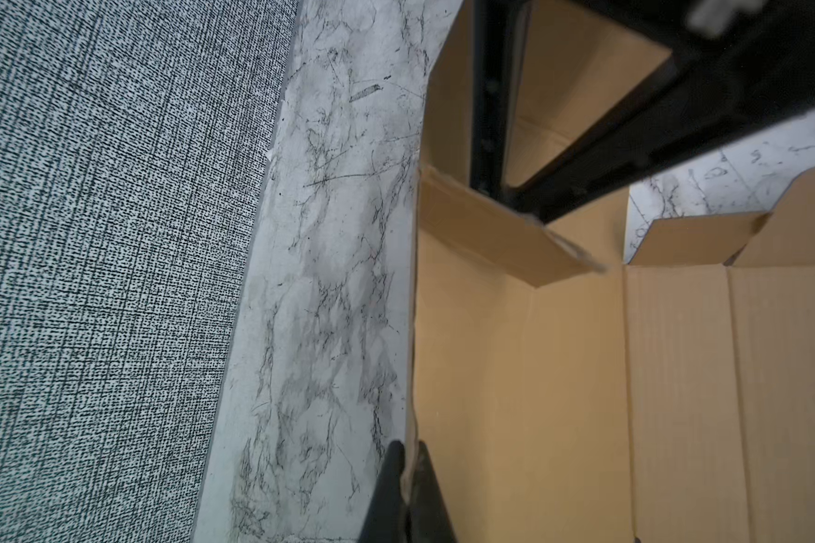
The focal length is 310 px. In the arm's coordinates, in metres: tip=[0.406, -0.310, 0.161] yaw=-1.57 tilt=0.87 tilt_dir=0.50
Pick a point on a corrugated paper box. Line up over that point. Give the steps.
Corrugated paper box: at (624, 399)
Going straight down, the gripper lands at: (446, 440)
Gap right in the picture: about 0.071 m
Gap up in the picture: about 0.010 m
Picture right, in the arm's axes = (cos(yaw), sin(yaw)) = (cos(-1.57), sin(-1.57)) = (0.001, -1.000)
Picture up, in the arm's axes = (-sin(yaw), cos(yaw)) = (1.000, 0.001)
Move = gap right * picture right + gap up * picture up = 0.071 * (0.001, -1.000) + 0.010 * (1.000, 0.001) = (0.010, -0.071) m
Target = tip + move = (0.406, -0.310) + (0.010, -0.071) = (0.416, -0.381) m
Distance to move = sqrt(0.010^2 + (-0.071)^2) = 0.072 m
Lined up already (within 0.02 m)? 0.072 >= 0.02, so no
